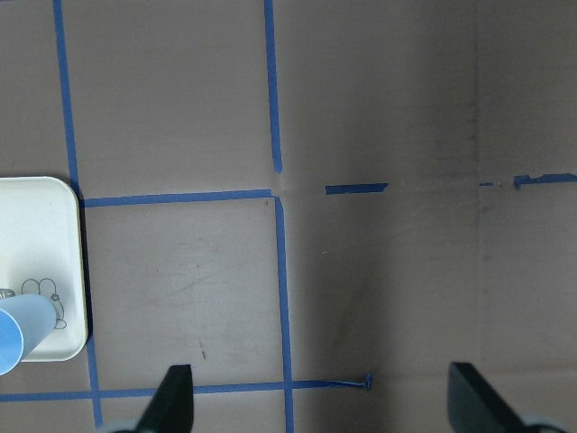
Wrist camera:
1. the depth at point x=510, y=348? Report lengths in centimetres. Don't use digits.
Fifty-two centimetres.
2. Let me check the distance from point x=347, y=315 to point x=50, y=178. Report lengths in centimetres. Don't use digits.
Thirty-nine centimetres.
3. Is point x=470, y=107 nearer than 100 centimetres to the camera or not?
Yep.
